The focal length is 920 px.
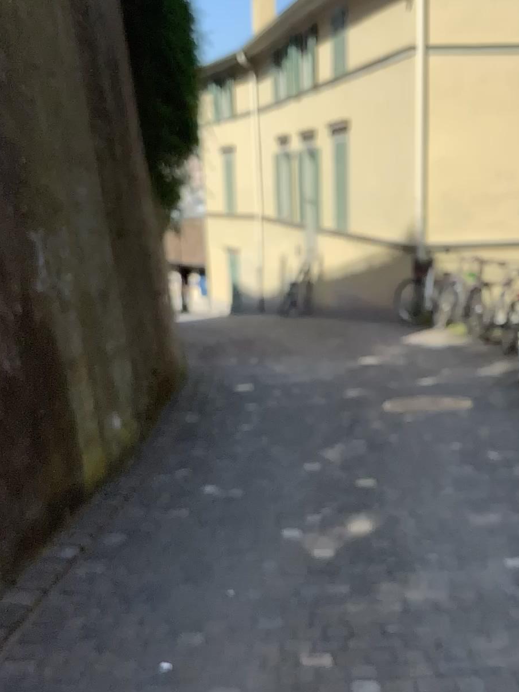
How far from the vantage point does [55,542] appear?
421cm

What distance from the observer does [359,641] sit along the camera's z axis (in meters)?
3.02

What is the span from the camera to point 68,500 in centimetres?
463

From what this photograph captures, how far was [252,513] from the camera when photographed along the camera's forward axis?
4.58 meters

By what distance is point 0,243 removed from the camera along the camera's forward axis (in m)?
4.07

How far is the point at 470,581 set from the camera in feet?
11.4

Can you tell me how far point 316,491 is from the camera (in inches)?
192

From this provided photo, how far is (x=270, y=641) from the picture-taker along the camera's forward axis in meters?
3.08

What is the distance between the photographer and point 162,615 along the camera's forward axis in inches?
133
